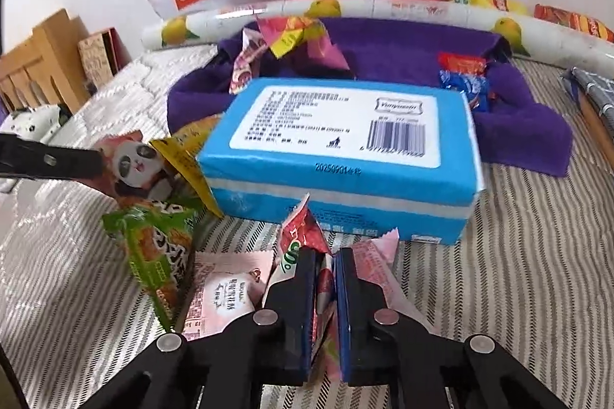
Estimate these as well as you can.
To widen the gap between the blue tissue pack and the green packet at (159,253) by moving only the blue tissue pack, should it be shoved right or left in the image?
[1] right
[2] left
Answer: [1]
In the horizontal range covered by the blue tissue pack and the pale pink packet at (224,288), is the blue tissue pack at the left or right end?
[1] right
[2] left
Answer: [1]
Taking x as the pixel column, increasing rightward, which object would argmin over x return: the fruit-printed roll or the green packet at (159,253)?
[1] the green packet
[2] the fruit-printed roll
Answer: [1]
Scanning sideways across the image, starting from which edge, left or right, would the fruit-printed roll turn up sooner?
[1] left
[2] right
Answer: [2]
Switching sharp focus from the pale pink packet at (224,288) to the fruit-printed roll, should the focus distance move farther or nearer?
[1] farther
[2] nearer
Answer: [1]
